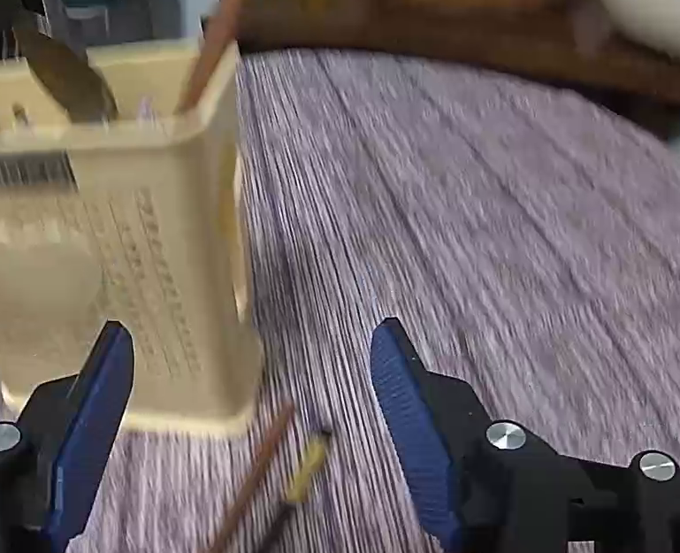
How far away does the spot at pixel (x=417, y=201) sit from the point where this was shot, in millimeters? Roughly 368 millimeters.
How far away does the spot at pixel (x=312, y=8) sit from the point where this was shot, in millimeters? Roughly 759 millimeters.
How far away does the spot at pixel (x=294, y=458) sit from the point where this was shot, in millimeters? Roughly 229 millimeters.
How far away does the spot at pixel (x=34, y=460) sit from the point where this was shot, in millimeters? Roughly 72 millimeters.
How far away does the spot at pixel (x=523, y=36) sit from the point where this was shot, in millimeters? Roughly 629 millimeters.
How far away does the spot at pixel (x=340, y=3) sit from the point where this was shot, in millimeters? Roughly 773 millimeters.
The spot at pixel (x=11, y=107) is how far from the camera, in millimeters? Roughly 193 millimeters.
